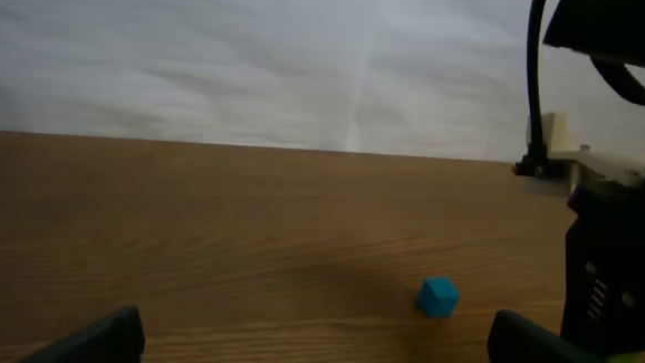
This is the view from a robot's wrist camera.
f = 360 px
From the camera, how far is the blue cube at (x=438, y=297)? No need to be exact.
34 cm

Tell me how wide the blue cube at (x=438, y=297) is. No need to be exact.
4 cm

